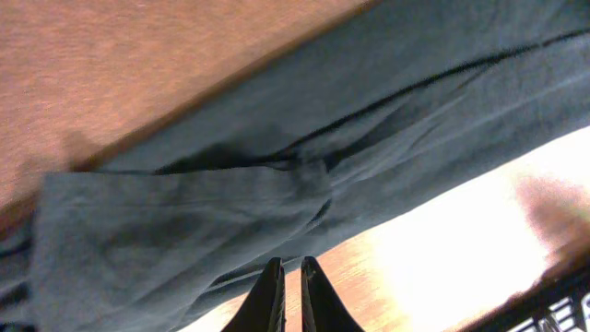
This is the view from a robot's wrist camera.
By how much should the gripper move forward to bring its tips level with the shirt at pixel (230, 184)? about 12.2 centimetres
Exercise: find the lateral displacement from the fingertips to the shirt at pixel (230, 184). 4.7 centimetres to the left
